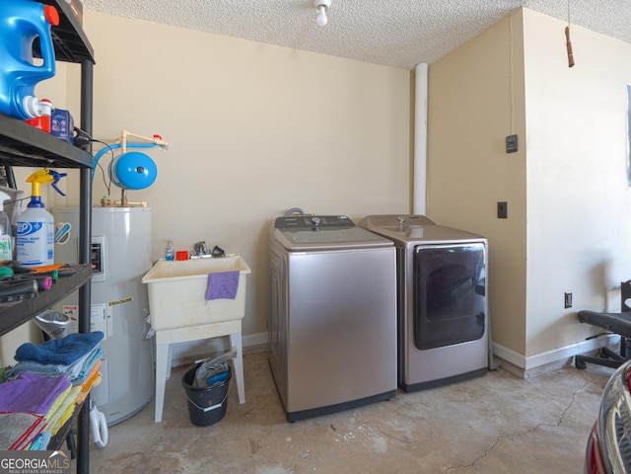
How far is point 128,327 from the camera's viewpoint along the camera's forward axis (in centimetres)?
157

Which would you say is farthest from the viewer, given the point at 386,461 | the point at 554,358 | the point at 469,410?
the point at 554,358

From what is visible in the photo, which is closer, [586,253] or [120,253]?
[120,253]

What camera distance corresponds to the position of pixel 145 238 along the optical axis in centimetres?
164

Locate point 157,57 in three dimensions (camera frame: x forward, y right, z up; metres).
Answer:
(2.05, -1.15, 1.30)

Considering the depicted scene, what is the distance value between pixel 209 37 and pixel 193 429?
2.64m

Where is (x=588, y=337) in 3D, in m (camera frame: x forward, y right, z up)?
(2.20, 2.13, -0.78)

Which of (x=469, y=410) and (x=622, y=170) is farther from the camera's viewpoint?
(x=622, y=170)

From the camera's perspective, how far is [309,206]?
247cm

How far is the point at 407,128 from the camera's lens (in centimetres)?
280

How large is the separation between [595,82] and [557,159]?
79 centimetres

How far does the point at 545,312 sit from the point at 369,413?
1471 millimetres

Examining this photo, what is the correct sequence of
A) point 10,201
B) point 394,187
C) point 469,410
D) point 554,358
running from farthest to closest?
point 394,187 → point 554,358 → point 469,410 → point 10,201

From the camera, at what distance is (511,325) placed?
6.70 feet

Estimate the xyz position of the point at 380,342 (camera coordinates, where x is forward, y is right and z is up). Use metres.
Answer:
(1.69, 0.39, -0.63)

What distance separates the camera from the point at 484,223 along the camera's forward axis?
7.24ft

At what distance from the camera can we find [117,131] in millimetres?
1976

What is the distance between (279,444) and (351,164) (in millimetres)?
2140

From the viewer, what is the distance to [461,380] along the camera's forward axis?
1.92 m

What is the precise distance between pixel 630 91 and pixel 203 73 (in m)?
3.47

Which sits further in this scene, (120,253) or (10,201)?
(120,253)

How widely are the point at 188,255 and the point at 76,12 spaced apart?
1.44m

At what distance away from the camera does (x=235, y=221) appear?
227 centimetres
